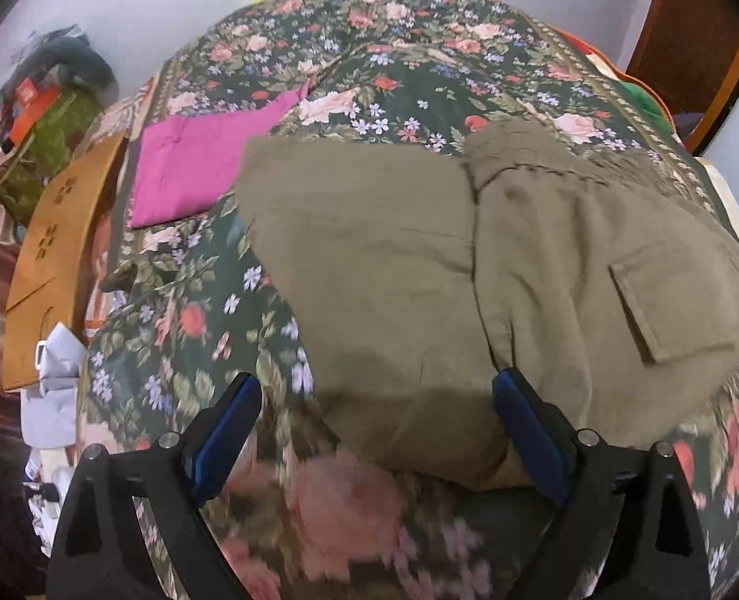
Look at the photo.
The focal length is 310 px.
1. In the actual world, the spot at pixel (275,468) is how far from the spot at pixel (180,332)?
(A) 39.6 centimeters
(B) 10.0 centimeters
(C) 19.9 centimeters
B
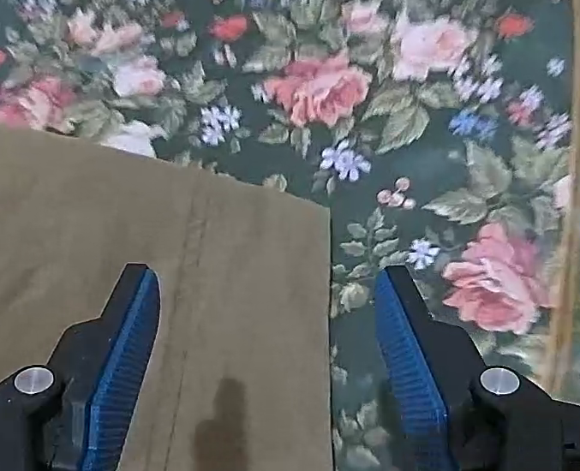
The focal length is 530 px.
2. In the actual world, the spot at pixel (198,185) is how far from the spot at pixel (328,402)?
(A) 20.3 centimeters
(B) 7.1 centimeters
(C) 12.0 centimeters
C
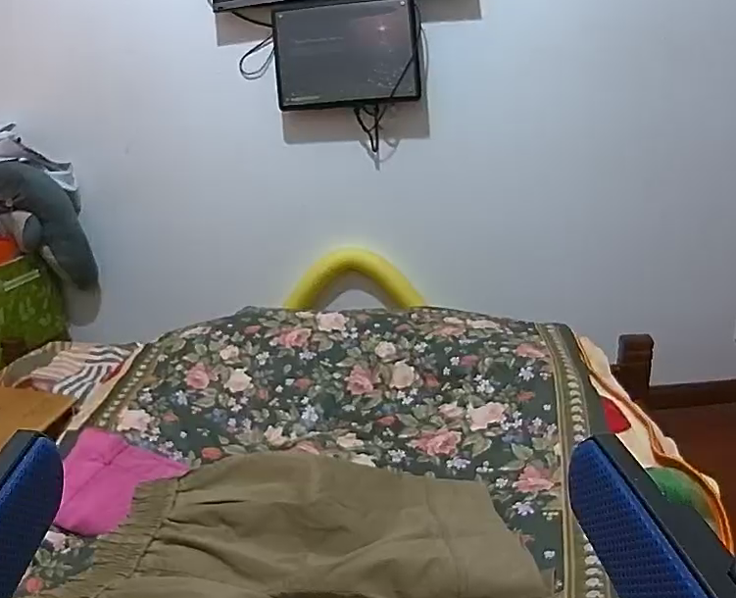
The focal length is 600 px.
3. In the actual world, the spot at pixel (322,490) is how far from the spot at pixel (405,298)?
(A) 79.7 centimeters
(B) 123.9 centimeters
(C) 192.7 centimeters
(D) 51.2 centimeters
B
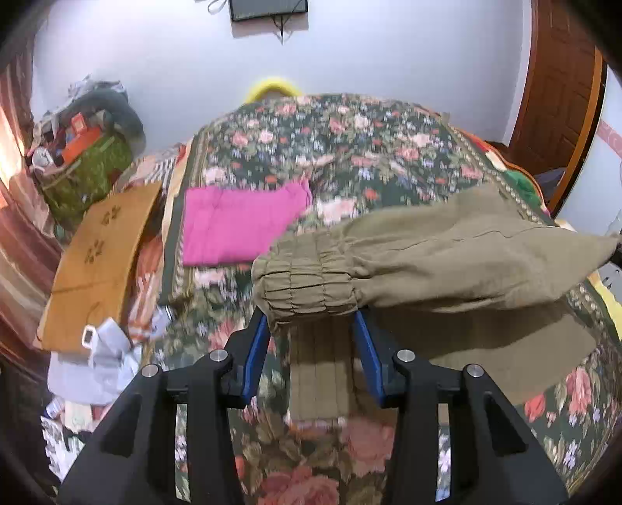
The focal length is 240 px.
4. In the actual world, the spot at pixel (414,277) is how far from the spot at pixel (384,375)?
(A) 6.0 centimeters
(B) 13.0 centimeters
A
